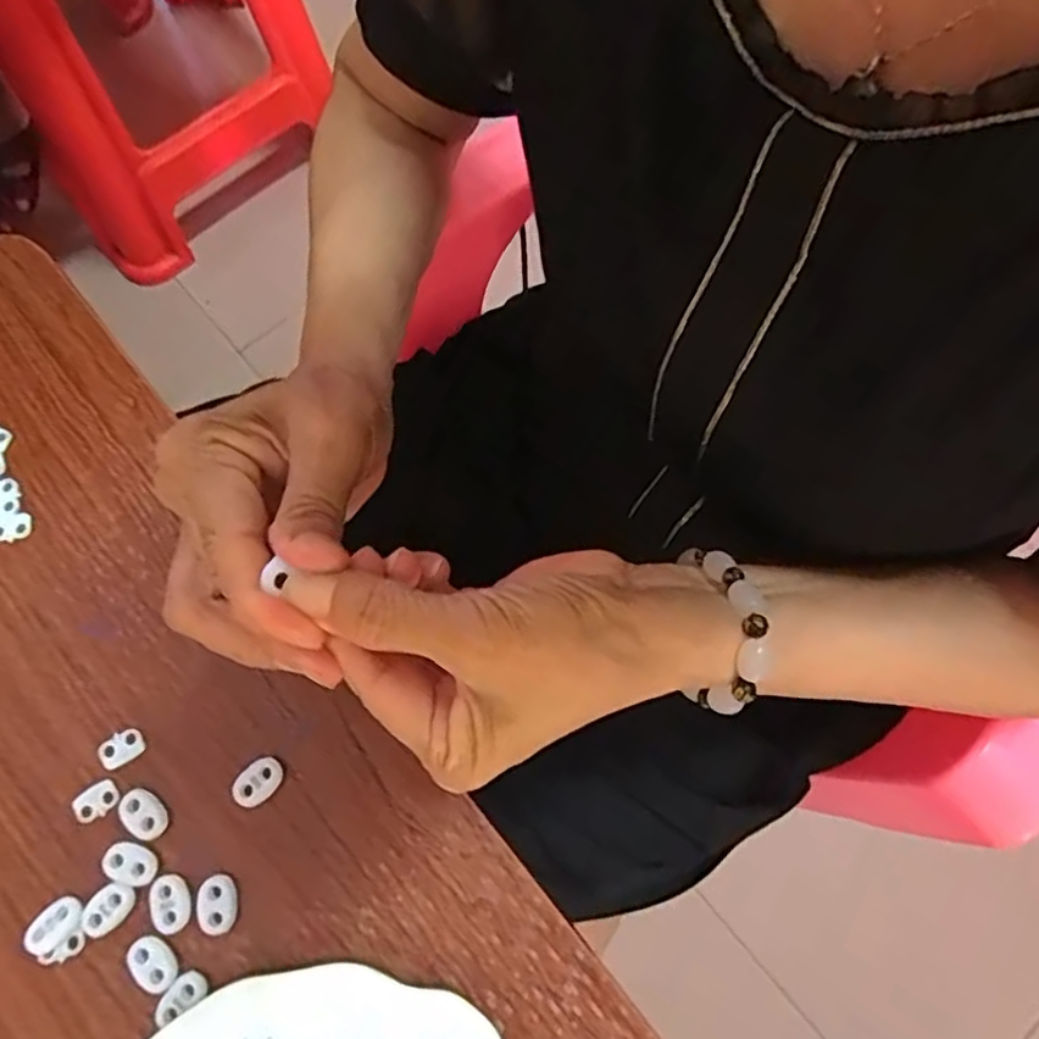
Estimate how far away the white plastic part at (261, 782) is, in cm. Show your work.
Edges: (236, 804), (280, 760)
Real size ≈ 2.7 cm
Apparent size = √((280 - 236)² + (804 - 760)²) = 62 px
Focal length ≈ 720 px
Depth = focal length · real size / apparent size = 720 · 2.7 / 62 = 31.4 cm
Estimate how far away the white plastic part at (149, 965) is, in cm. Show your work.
Edges: (134, 941), (170, 986)
Real size ≈ 2.4 cm
Apparent size = √((170 - 134)² + (986 - 941)²) = 58 px
Depth = focal length · real size / apparent size = 720 · 2.4 / 58 = 29.8 cm
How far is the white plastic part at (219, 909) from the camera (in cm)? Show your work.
Edges: (216, 874), (216, 936)
Real size ≈ 2.6 cm
Apparent size = 936 - 874 = 62 px
Depth = focal length · real size / apparent size = 720 · 2.6 / 62 = 30.2 cm
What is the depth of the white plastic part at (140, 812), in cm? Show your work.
Edges: (123, 795), (162, 834)
Real size ≈ 2.4 cm
Apparent size = √((162 - 123)² + (834 - 795)²) = 55 px
Depth = focal length · real size / apparent size = 720 · 2.4 / 55 = 31.4 cm
